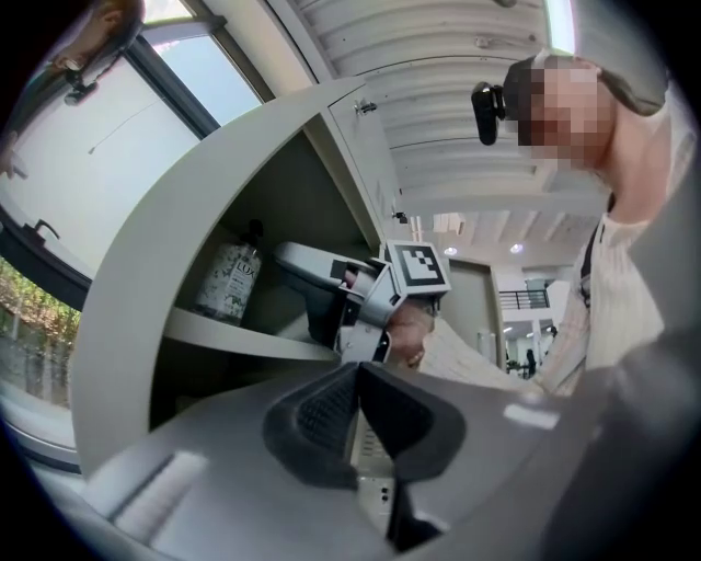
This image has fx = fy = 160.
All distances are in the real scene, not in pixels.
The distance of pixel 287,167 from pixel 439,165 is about 1.710 m.
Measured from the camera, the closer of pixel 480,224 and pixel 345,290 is pixel 345,290.
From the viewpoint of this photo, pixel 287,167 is 0.207 m away.
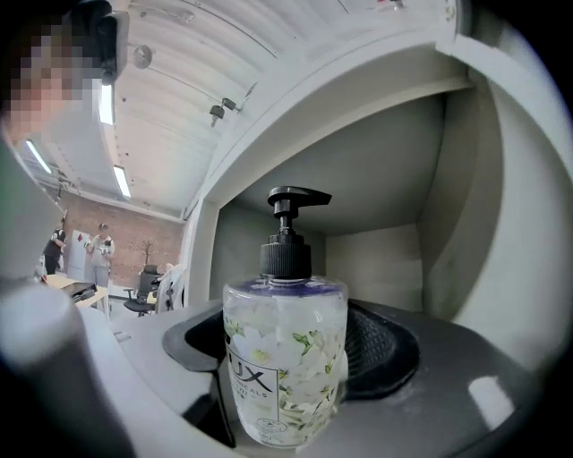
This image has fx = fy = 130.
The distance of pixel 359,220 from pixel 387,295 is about 0.226 m.
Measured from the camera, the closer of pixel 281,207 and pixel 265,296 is pixel 265,296.
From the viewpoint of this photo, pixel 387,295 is 0.297 m away.
